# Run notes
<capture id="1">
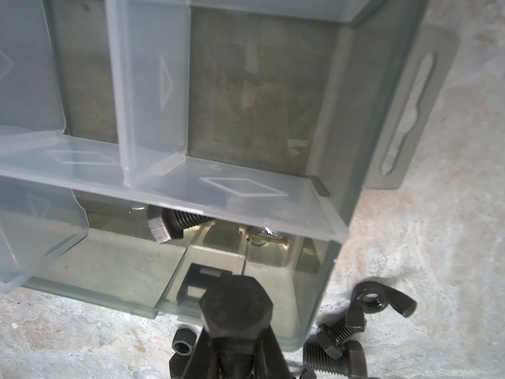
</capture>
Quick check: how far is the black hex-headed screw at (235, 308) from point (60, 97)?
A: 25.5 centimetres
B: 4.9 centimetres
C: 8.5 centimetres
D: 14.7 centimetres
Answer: D: 14.7 centimetres
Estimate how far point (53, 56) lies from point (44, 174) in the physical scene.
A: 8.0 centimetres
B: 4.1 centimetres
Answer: A: 8.0 centimetres
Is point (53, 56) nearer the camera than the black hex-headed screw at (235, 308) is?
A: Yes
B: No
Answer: B: No
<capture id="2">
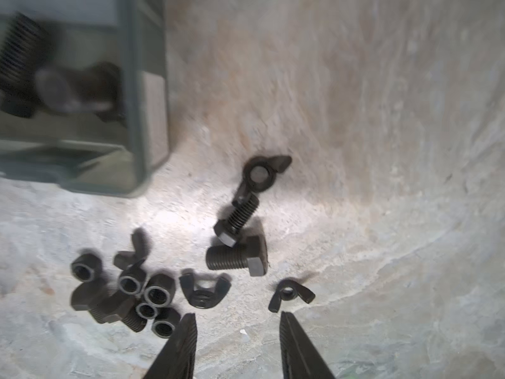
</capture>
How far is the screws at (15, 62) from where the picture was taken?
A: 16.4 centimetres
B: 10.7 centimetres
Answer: B: 10.7 centimetres
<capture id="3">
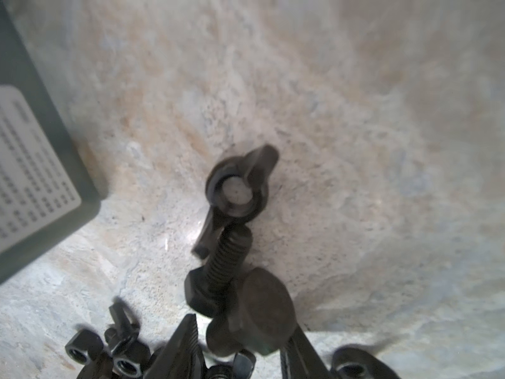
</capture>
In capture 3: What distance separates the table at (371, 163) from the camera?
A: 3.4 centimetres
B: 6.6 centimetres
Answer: B: 6.6 centimetres
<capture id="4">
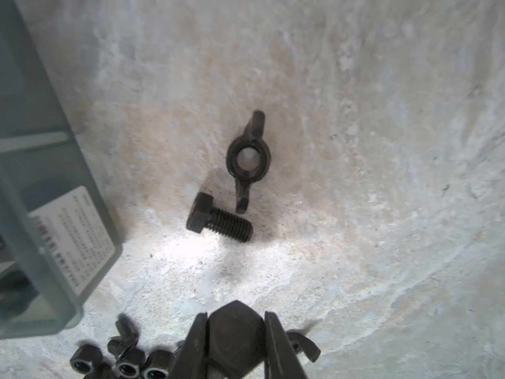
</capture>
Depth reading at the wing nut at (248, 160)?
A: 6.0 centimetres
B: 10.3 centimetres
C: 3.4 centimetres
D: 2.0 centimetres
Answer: B: 10.3 centimetres
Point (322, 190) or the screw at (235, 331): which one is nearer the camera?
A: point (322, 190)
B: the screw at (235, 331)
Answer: B: the screw at (235, 331)
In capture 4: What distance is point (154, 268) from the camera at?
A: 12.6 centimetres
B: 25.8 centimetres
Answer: A: 12.6 centimetres
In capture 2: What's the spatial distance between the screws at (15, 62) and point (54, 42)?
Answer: 2.1 centimetres
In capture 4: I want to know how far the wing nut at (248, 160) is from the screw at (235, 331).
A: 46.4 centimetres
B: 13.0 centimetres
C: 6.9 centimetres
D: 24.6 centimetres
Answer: C: 6.9 centimetres
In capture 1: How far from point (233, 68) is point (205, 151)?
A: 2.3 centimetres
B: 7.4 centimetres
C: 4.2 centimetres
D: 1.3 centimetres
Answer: C: 4.2 centimetres
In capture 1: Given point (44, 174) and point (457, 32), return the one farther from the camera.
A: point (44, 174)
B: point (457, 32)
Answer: B: point (457, 32)
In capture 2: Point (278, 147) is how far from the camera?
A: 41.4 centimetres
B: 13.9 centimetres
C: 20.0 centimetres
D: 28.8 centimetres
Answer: B: 13.9 centimetres
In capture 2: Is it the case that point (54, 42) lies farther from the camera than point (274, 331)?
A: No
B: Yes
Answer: A: No
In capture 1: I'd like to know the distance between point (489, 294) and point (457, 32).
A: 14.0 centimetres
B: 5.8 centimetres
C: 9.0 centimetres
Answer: A: 14.0 centimetres
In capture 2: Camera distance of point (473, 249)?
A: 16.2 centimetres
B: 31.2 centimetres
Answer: A: 16.2 centimetres
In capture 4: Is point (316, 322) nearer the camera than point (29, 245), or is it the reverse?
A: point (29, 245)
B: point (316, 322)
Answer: A: point (29, 245)
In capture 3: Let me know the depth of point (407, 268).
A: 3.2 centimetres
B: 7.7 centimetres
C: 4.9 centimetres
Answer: B: 7.7 centimetres
